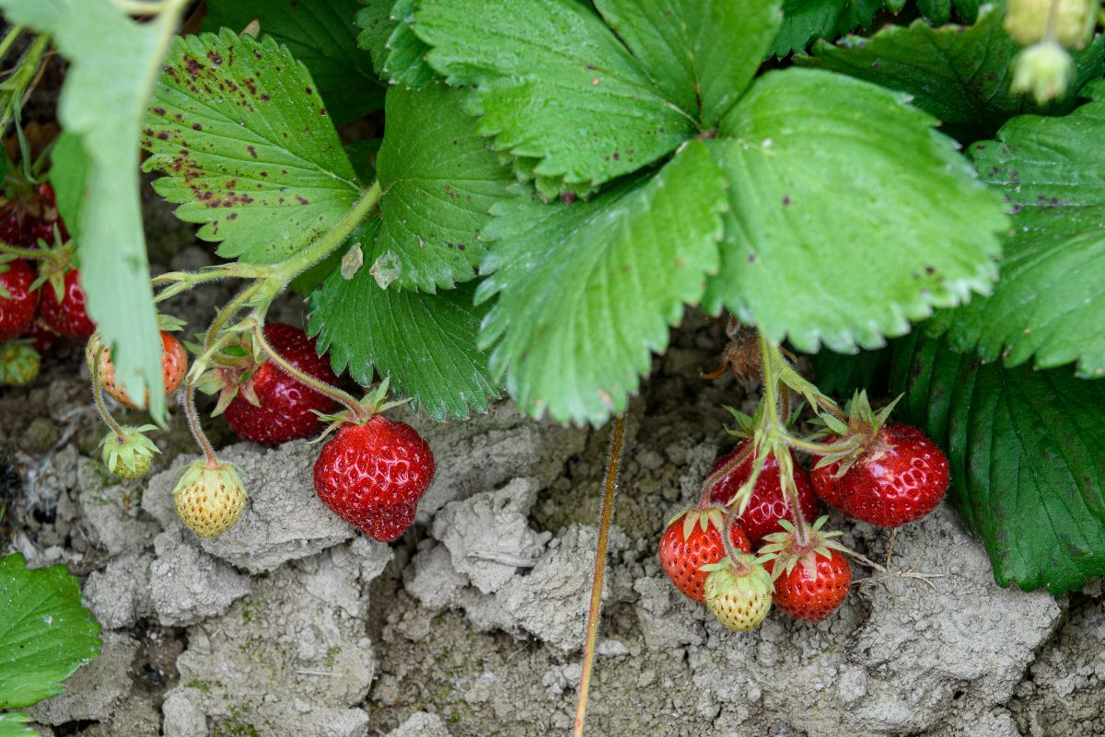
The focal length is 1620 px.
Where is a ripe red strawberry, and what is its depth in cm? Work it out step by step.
Location: (889, 477)
Endpoints: (821, 497), (947, 463)
Apparent span = √((947 − 821)² + (497 − 463)²) = 131 px
Real span ≈ 3.2 cm
Distance = focal length × real span / apparent span = 1620 × 3.2 / 131 = 39.6 cm
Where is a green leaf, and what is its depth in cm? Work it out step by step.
Location: (846, 214)
Endpoints: (723, 123), (963, 300)
Apparent span = √((963 − 723)² + (300 − 123)²) = 298 px
Real span ≈ 6.5 cm
Distance = focal length × real span / apparent span = 1620 × 6.5 / 298 = 35.3 cm
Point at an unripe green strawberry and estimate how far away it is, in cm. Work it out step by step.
Location: (209, 498)
Endpoints: (205, 460), (212, 536)
Apparent span = √((212 − 205)² + (536 − 460)²) = 76 px
Real span ≈ 2.0 cm
Distance = focal length × real span / apparent span = 1620 × 2.0 / 76 = 42.6 cm
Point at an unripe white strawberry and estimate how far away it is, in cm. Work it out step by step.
Location: (738, 593)
Endpoints: (730, 558), (747, 630)
Apparent span = √((747 − 730)² + (630 − 558)²) = 74 px
Real span ≈ 1.8 cm
Distance = focal length × real span / apparent span = 1620 × 1.8 / 74 = 39.4 cm
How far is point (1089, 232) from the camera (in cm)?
37.5
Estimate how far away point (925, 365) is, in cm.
42.4
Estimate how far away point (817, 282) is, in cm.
35.4
